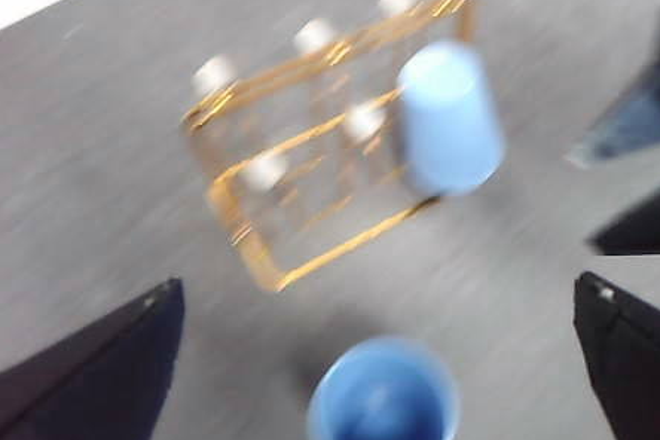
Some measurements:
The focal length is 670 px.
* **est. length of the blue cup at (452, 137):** 13 centimetres.
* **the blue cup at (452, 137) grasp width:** 8 centimetres.
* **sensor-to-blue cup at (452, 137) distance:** 52 centimetres.
